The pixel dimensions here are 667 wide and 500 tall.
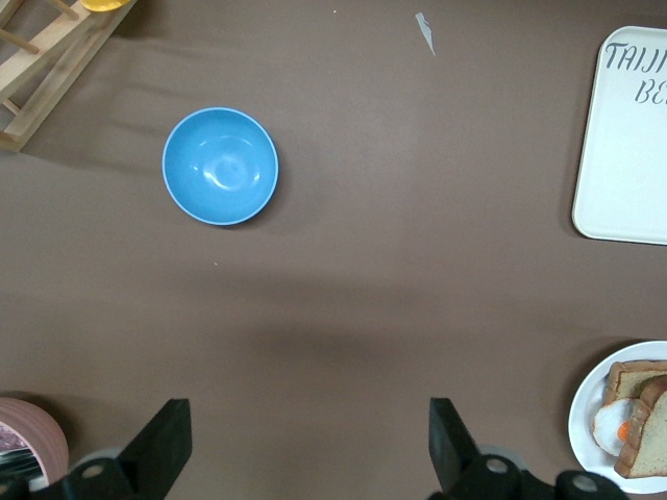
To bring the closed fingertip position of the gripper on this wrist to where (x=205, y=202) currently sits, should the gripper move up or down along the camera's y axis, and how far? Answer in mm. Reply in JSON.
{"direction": "up", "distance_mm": 127}

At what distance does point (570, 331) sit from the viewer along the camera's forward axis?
555mm

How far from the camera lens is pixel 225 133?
1.605ft

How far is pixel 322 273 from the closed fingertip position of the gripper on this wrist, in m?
0.374

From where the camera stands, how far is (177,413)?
0.138m

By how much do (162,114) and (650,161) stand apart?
2.084ft

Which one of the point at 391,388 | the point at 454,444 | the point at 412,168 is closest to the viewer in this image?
the point at 454,444

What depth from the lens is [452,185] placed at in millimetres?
525

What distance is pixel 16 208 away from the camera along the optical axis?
517 millimetres

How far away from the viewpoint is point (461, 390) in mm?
562

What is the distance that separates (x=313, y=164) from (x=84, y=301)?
13.98 inches

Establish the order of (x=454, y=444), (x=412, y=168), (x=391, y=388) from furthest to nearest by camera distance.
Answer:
(x=391, y=388) > (x=412, y=168) > (x=454, y=444)

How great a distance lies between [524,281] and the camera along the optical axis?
0.544 metres

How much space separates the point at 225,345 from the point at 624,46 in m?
0.644

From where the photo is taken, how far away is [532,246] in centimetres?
53.8

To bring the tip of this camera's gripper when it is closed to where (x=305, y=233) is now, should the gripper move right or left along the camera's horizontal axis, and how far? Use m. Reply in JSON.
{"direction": "left", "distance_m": 0.030}

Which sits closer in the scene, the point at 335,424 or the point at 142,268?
the point at 142,268

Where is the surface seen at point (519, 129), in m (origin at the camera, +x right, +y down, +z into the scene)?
(0.236, -0.161, 0.518)

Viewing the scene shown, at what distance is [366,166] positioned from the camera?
1.704 ft

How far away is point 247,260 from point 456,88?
1.145 feet

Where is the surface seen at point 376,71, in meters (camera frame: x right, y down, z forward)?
(0.050, -0.230, 0.505)

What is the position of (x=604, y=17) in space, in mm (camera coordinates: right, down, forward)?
(336, -298, 503)

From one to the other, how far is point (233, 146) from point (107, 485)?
0.450m

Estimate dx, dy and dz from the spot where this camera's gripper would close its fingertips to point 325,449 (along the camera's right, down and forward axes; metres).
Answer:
(-0.006, 0.214, 0.405)

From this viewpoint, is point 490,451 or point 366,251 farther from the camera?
point 490,451

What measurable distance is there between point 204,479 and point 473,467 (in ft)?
1.911

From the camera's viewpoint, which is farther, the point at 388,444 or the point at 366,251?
the point at 388,444
